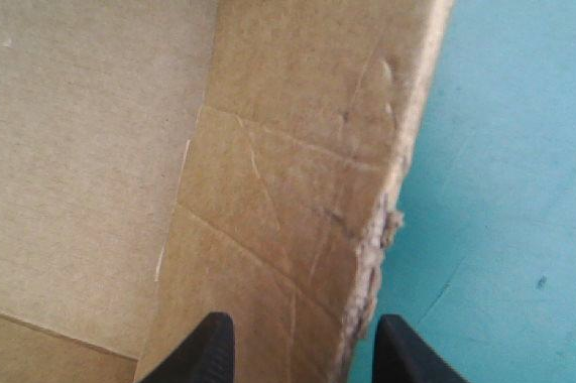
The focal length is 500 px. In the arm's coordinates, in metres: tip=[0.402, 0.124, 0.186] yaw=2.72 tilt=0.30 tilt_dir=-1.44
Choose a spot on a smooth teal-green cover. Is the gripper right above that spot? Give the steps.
Smooth teal-green cover: pixel (503, 264)
Going straight down, the gripper lands at: (336, 268)
Gap right in the image ≈ 0.070 m
Gap up in the image ≈ 0.005 m
Image right, in the arm's axes = (cos(yaw), sin(yaw)) = (cos(2.72), sin(2.72)) = (-0.912, 0.409)
Image up, in the arm's axes = (-sin(yaw), cos(yaw)) = (-0.409, -0.912)
Move = gap right · image right + gap up · image up = 0.070 · (-0.912, 0.409) + 0.005 · (-0.409, -0.912) = (-0.066, 0.024) m
New position = tip + move = (0.402, 0.124) + (-0.066, 0.024) = (0.336, 0.148) m
Distance to move = √((-0.066)² + 0.024²) = 0.070 m
Lined up (within 0.02 m)? 0.070 ≥ 0.02, so no
